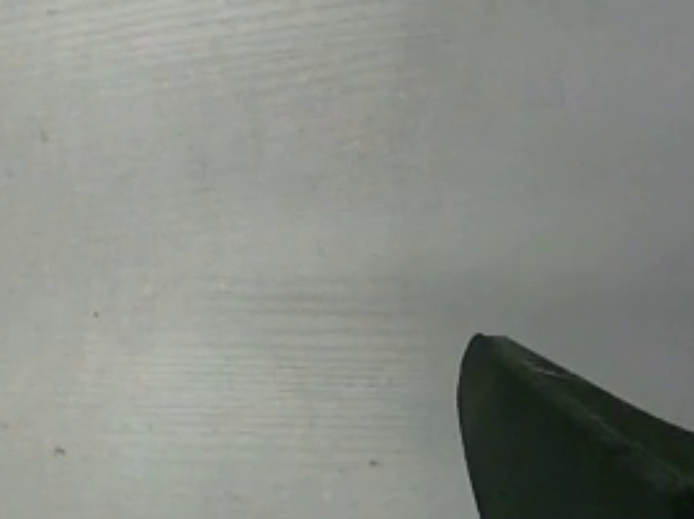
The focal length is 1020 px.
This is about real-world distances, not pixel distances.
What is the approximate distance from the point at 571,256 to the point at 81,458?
139 mm

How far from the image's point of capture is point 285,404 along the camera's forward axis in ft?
0.865

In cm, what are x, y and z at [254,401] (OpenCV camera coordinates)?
(-2.5, 3.7, 26.5)

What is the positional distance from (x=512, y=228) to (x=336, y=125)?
0.048 metres

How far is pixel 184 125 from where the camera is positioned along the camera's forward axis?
255mm

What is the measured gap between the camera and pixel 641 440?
0.349 feet

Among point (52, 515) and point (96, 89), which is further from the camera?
point (52, 515)

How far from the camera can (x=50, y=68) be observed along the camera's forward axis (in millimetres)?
257

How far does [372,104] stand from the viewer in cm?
24.8

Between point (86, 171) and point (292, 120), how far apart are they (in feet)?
0.186

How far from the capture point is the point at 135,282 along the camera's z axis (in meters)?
0.264

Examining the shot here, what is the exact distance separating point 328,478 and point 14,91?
0.131m

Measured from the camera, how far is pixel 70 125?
0.848ft

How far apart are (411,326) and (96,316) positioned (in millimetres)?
83

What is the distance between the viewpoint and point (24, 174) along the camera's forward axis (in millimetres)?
263

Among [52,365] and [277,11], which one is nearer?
[277,11]

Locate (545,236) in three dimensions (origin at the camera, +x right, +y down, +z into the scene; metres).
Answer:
(0.045, -0.006, 0.248)

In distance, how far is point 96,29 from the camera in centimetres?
25.3

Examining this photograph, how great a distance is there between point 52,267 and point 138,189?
0.107ft

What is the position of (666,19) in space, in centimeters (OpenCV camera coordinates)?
(7.0, -5.3, 23.6)

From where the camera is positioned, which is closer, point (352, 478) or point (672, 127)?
point (672, 127)
